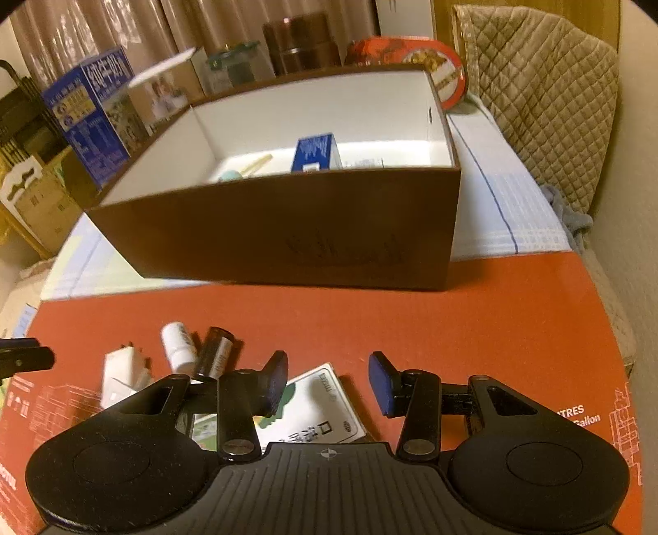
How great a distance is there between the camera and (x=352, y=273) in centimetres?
24.9

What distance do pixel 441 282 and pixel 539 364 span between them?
0.346 ft

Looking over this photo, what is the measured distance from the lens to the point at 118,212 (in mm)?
230

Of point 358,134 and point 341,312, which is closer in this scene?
point 341,312

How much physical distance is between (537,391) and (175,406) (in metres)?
0.228

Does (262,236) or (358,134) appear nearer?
(262,236)

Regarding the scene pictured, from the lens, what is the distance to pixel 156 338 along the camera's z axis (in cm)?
27.9

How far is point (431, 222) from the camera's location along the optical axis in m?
0.186

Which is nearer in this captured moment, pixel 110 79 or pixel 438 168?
pixel 438 168

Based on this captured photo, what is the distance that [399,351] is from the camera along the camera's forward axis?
0.744 feet

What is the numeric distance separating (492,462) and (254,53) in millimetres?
574

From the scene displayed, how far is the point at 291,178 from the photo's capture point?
6.90 inches

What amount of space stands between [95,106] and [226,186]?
0.409 meters

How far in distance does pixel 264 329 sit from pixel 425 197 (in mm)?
171

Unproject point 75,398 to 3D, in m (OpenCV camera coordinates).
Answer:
(-0.294, 0.132, 0.249)

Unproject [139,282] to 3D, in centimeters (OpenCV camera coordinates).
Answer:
(-23.4, -0.3, 33.1)

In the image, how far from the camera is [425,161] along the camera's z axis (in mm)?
350

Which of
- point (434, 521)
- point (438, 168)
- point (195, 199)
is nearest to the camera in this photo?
point (434, 521)

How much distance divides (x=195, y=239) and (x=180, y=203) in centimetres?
4.3

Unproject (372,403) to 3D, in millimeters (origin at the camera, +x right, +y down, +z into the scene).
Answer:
(31, 84, 207)

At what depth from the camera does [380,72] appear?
0.304 metres

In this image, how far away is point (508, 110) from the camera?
445mm

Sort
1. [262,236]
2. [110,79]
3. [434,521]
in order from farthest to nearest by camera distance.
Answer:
[110,79] → [262,236] → [434,521]
